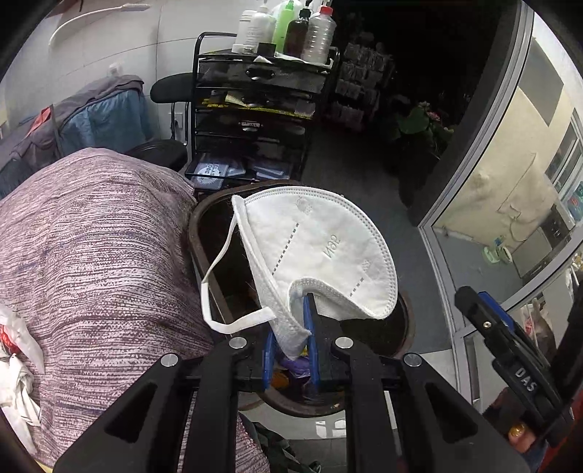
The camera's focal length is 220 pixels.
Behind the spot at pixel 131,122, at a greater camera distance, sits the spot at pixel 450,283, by 43.3 centimeters.
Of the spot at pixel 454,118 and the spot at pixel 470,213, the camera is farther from the spot at pixel 454,118.
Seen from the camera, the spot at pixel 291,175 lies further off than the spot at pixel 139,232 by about 49.9 centimeters.
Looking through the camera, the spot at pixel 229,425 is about 4.2 centimeters away.
